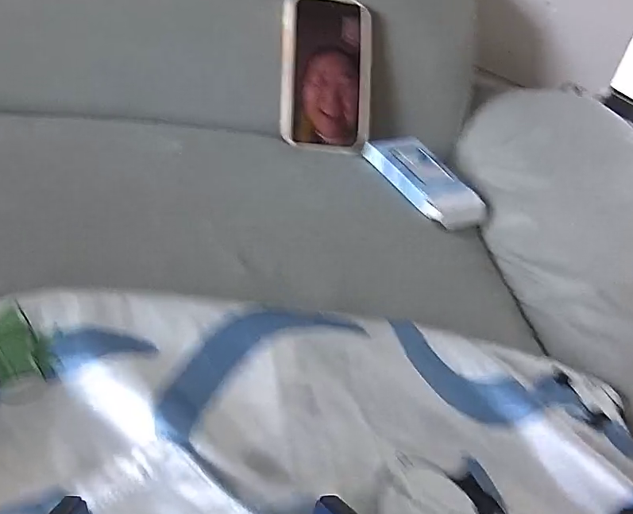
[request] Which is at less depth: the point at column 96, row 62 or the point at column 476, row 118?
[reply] The point at column 96, row 62.
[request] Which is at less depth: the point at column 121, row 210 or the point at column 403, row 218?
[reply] The point at column 121, row 210.
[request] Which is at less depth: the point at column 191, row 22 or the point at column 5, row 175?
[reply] The point at column 5, row 175.
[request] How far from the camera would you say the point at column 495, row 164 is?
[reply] Roughly 648 mm.
